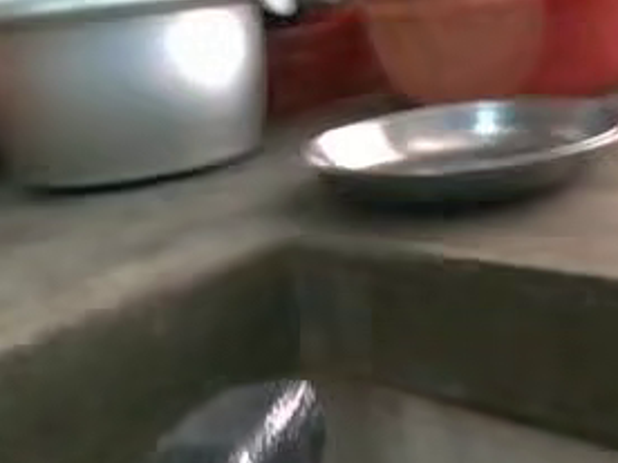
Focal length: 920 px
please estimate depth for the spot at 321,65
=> 91.9 cm
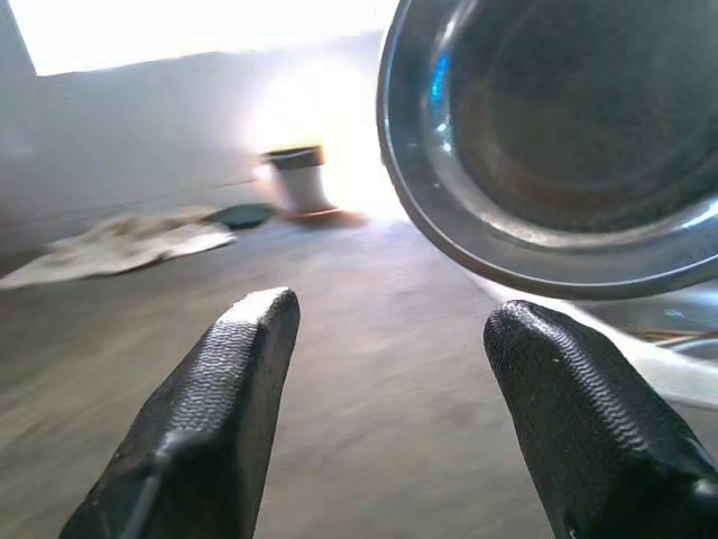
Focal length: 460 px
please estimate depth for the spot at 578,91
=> 18.0 cm
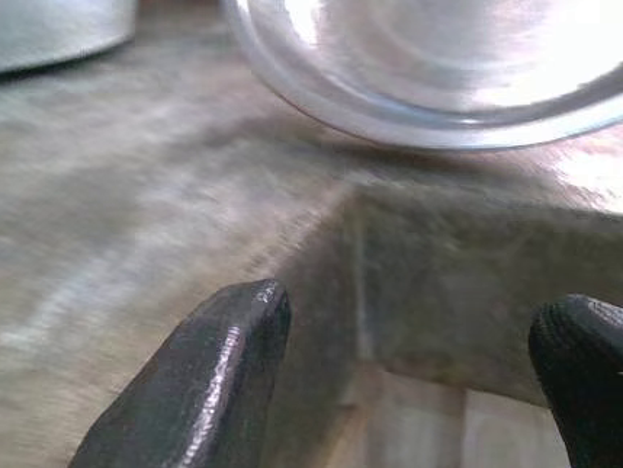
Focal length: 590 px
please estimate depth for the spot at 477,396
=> 20.4 cm
